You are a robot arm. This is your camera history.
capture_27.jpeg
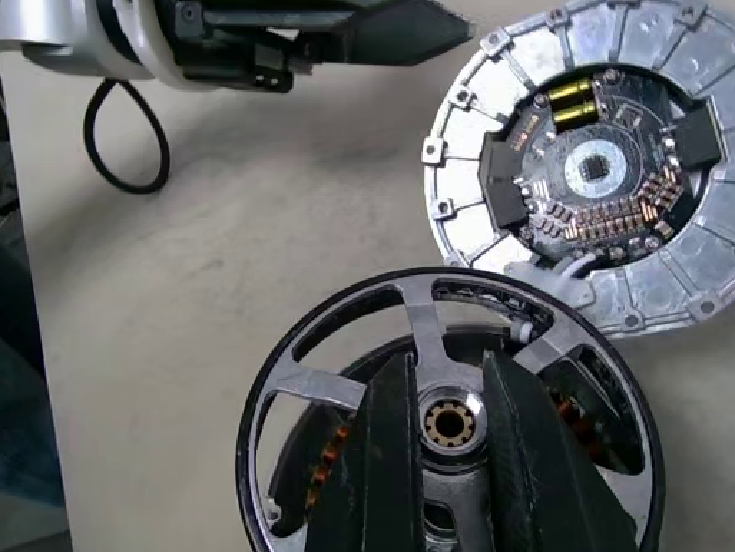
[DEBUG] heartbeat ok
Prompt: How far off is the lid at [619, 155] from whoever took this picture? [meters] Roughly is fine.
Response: 0.13 m

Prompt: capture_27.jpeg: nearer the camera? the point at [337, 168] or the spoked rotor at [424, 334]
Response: the spoked rotor at [424, 334]

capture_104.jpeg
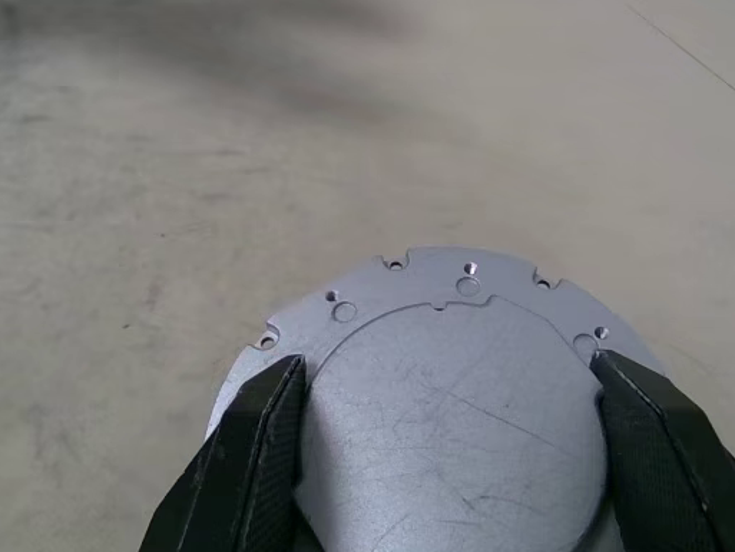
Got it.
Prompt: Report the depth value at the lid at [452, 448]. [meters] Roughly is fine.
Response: 0.09 m

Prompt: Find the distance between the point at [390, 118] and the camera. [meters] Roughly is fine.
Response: 0.19 m

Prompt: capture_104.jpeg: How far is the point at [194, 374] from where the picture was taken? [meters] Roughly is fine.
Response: 0.13 m

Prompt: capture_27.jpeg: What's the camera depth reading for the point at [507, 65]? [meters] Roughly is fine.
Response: 0.14 m

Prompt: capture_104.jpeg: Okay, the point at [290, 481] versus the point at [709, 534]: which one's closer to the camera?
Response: the point at [709, 534]

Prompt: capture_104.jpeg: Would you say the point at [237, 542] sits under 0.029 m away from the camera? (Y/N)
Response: N

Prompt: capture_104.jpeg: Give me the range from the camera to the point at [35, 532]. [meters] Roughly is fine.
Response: 0.11 m

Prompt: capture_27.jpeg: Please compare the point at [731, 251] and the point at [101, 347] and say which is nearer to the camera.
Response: the point at [731, 251]

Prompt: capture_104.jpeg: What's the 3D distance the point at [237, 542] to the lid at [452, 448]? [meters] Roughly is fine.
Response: 0.04 m

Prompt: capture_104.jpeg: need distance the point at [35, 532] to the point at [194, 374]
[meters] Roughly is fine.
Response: 0.04 m

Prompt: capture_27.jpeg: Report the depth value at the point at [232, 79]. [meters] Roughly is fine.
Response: 0.20 m

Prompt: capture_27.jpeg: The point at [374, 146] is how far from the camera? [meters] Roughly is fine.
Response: 0.25 m

